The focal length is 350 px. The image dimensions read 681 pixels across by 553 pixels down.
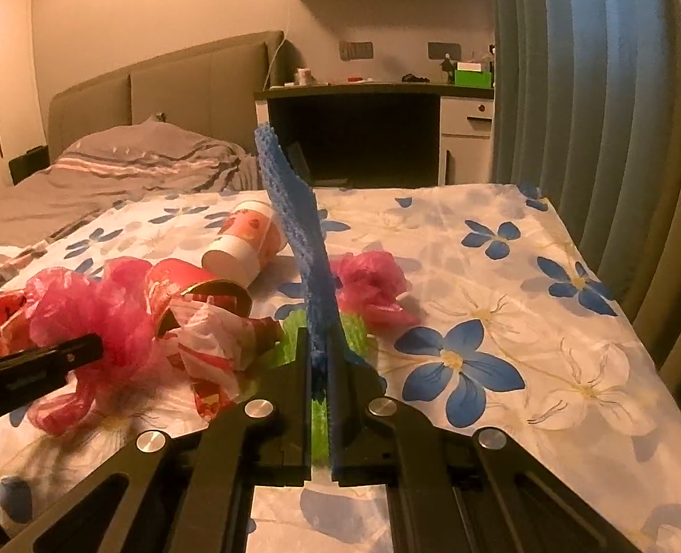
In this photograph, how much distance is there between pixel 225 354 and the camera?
0.186m

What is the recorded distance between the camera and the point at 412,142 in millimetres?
1367

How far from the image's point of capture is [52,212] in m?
0.995

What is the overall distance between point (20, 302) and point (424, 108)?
139.2 centimetres

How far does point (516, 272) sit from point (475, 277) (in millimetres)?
52

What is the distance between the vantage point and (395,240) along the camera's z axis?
0.424 metres

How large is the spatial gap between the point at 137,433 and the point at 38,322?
4.09 inches

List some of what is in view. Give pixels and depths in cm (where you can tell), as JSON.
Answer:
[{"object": "dark desk", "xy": [375, 92], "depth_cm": 123.4}, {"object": "green scrap", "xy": [354, 332]}, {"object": "blue curtain", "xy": [602, 82]}, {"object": "blue foam net", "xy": [296, 223]}]

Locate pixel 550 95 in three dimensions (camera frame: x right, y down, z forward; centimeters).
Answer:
(50.9, -41.7, 64.3)

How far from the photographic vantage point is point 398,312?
0.872ft

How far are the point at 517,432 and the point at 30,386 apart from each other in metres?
0.284

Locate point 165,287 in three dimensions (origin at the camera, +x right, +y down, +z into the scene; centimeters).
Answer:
(-13.6, 1.0, 25.0)

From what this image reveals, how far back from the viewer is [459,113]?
1170 millimetres

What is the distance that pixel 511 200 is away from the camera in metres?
0.475

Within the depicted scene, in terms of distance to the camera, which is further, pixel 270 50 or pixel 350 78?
pixel 350 78

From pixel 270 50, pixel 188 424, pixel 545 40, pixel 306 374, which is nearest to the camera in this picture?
pixel 306 374

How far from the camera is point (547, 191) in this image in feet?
2.447

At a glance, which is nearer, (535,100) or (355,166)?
(535,100)
